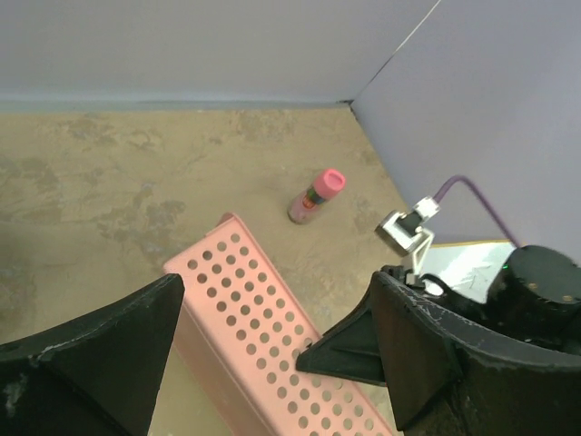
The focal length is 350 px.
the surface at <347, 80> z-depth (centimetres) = 84.3
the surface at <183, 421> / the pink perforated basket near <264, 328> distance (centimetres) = 20.5
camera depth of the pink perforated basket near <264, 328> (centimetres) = 31.6
